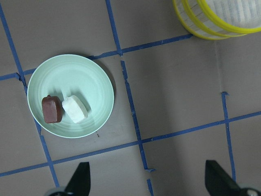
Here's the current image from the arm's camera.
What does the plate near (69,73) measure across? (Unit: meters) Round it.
I'd say 0.20m.
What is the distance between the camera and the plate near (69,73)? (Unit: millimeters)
About 454mm from the camera.
